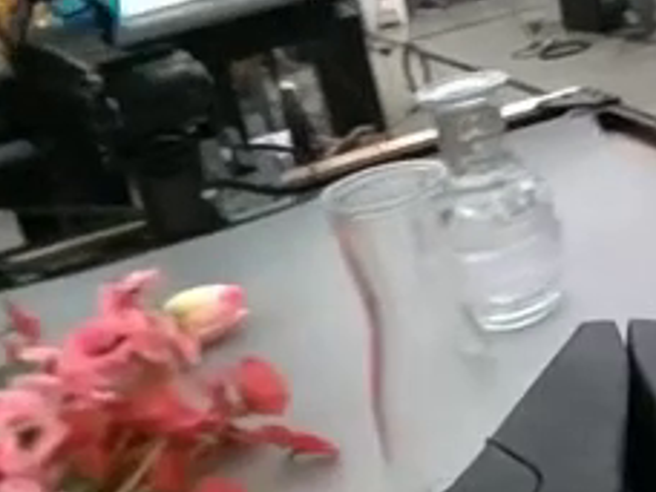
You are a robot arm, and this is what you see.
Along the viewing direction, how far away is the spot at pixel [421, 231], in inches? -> That's 12.7 inches.
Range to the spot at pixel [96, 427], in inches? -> About 16.6 inches from the camera.
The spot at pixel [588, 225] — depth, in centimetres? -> That's 60.4 centimetres.
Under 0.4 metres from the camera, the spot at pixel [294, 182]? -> No
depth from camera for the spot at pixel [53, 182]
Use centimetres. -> The spot at pixel [53, 182] sits about 108.1 centimetres away.
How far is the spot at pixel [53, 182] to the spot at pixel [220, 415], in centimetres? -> Just about 69.7 centimetres.
